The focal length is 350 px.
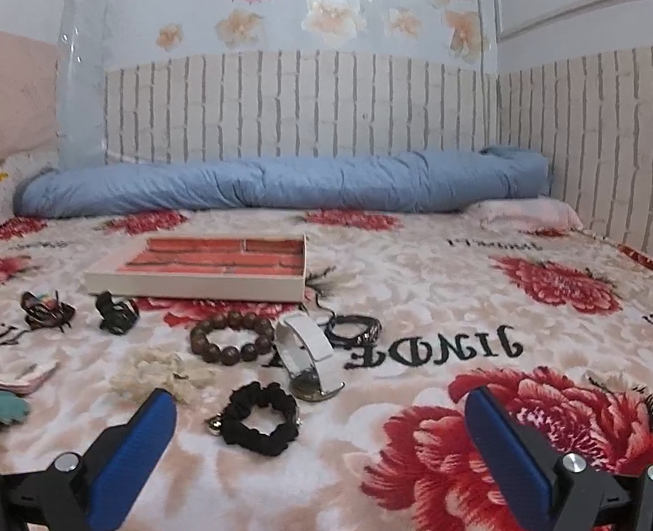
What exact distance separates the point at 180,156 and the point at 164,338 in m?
1.273

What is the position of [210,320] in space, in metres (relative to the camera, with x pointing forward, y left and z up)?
(0.376, 0.130, -0.061)

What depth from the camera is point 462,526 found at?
14.5 cm

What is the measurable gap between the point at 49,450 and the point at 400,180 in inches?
42.53

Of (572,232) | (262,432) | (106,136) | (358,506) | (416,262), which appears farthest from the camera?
(106,136)

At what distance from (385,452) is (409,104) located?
150.2cm

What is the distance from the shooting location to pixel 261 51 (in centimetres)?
128.1

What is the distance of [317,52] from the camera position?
130.5 cm

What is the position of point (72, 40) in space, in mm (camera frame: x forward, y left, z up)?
(1069, 1192, 1101)

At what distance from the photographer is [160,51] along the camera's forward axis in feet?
4.007

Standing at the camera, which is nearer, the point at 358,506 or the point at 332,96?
the point at 358,506

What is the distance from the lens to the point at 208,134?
1.378 meters

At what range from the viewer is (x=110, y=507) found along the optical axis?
56 mm

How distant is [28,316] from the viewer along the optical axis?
0.335 meters

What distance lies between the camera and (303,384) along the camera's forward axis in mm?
286

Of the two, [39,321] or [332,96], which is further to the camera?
[332,96]

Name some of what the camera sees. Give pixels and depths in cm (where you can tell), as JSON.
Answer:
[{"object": "black scrunchie", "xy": [260, 419], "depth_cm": 23.9}, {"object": "wooden bead bracelet", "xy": [231, 336]}, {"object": "white watch", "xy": [308, 356]}]

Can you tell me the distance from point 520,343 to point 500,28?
167.7 cm
